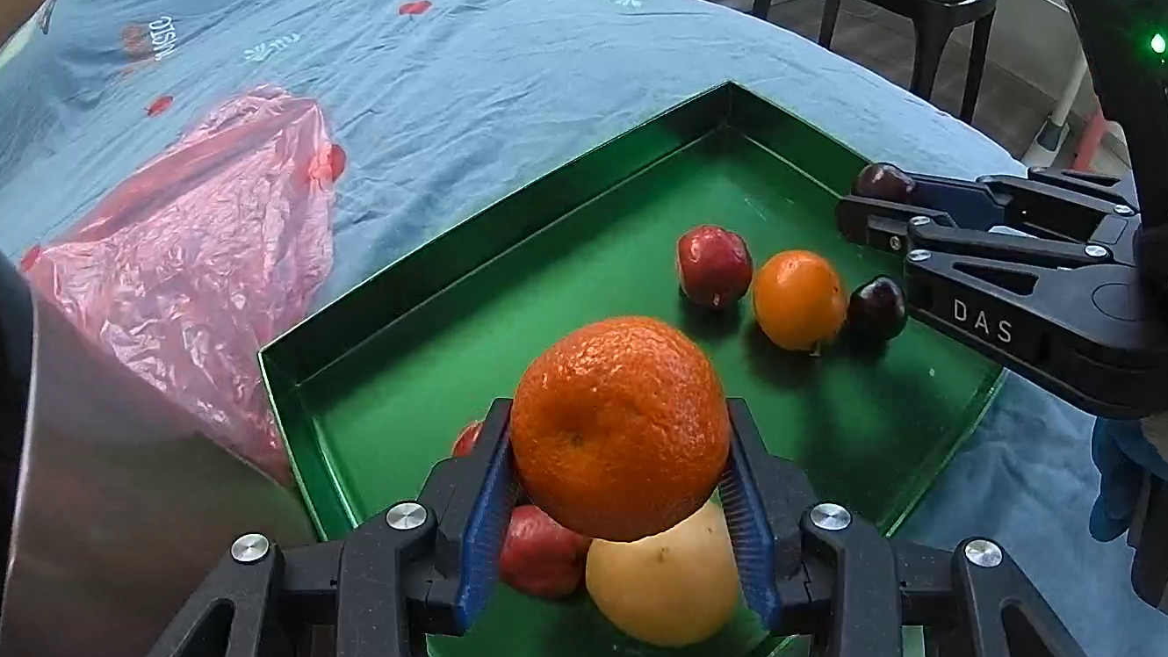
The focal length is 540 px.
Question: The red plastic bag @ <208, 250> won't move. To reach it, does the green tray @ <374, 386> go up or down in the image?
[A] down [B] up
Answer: B

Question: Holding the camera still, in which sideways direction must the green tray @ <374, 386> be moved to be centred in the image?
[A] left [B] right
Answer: B

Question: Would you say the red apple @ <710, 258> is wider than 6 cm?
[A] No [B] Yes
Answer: A

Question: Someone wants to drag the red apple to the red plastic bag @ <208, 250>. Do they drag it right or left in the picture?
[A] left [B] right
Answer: A

